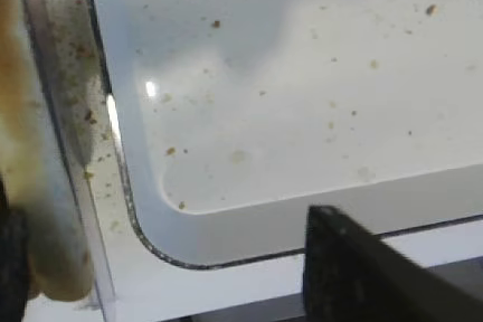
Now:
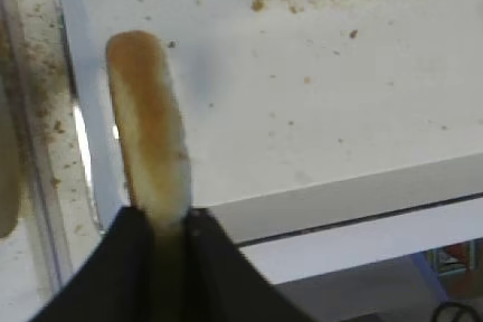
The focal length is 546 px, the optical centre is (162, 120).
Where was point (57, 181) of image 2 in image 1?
[90, 175]
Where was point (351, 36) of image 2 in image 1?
[428, 12]
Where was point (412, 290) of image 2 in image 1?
[462, 273]
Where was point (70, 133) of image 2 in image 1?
[103, 123]
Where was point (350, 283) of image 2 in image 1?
hidden
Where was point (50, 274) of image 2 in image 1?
hidden
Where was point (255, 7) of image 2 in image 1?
out of view
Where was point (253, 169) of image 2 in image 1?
[305, 163]
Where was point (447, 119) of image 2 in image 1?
out of view
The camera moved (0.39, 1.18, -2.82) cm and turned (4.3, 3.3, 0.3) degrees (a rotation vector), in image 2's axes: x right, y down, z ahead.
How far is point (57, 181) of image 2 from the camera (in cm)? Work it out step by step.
Match in image 1: (90, 175)
Lens distortion: small
Without the rotation = (90, 175) rotated by (-4.3, -3.3, -0.3) degrees = (57, 218)
Parallax in y = 218 − 181 = 37 px
Pixels from centre = 218 − 120 = 98 px
Depth = (focal length × move down − pixels from centre × move ahead) ÷ parallax = (546 × 1.18 − 98 × (-2.82)) ÷ 37 = (644.28 − (-276.36)) ÷ 37 = 920.64 ÷ 37 = 24.9 cm
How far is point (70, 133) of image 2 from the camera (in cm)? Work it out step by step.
Match in image 1: (103, 123)
Lens distortion: small
Without the rotation = (103, 123) rotated by (-4.3, -3.3, -0.3) degrees = (71, 165)
Parallax in y = 165 − 133 = 32 px
Pixels from centre = 165 − 120 = 45 px
Depth = (focal length × move down − pixels from centre × move ahead) ÷ parallax = (546 × 1.18 − 45 × (-2.82)) ÷ 32 = (644.28 − (-126.9)) ÷ 32 = 771.18 ÷ 32 = 24.1 cm
